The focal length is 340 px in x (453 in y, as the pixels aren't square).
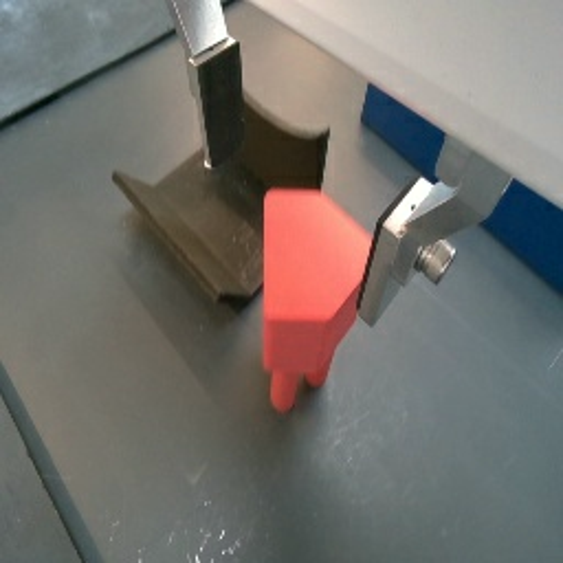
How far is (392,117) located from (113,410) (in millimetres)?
295

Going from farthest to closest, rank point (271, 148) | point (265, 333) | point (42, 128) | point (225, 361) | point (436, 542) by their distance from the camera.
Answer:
point (42, 128)
point (271, 148)
point (225, 361)
point (436, 542)
point (265, 333)

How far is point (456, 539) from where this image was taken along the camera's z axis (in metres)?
0.191

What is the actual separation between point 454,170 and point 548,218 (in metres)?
0.222

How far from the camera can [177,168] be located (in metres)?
0.300

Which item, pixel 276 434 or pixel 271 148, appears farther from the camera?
pixel 271 148

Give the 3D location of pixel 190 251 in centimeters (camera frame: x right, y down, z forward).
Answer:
(-5.7, -1.5, 23.0)

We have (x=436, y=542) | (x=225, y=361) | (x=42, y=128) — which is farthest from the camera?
(x=42, y=128)

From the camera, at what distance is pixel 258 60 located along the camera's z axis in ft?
1.282

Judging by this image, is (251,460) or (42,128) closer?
(251,460)

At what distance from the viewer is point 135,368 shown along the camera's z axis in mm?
228

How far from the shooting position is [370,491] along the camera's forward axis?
0.200m

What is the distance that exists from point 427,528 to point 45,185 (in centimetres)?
34.8

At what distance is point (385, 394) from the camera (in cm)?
22.6

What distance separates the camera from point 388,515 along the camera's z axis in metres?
0.195

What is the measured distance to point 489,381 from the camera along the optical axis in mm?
232

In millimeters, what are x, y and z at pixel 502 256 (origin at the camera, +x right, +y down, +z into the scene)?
(187, -16, 279)

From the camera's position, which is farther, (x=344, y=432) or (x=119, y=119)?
(x=119, y=119)

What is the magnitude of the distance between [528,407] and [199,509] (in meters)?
0.216

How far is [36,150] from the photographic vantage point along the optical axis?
31.5 centimetres

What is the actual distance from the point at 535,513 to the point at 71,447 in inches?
10.84

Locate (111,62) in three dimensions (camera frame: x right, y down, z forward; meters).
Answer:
(-0.179, -0.179, 0.371)

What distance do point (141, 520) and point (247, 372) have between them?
0.087 metres
